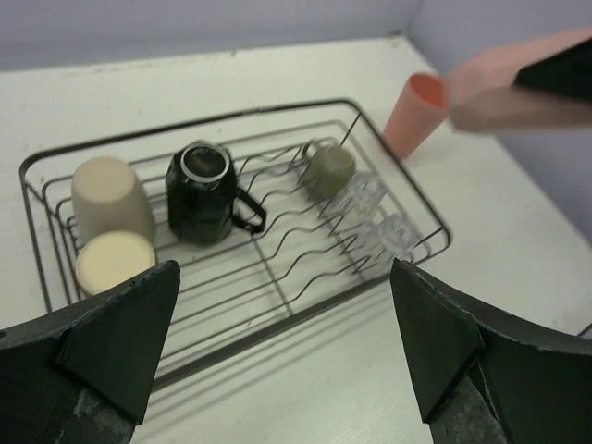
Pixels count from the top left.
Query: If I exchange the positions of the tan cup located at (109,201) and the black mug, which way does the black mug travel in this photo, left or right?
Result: left
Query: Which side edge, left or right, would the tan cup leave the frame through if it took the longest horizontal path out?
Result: right
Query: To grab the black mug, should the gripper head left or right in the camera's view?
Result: left
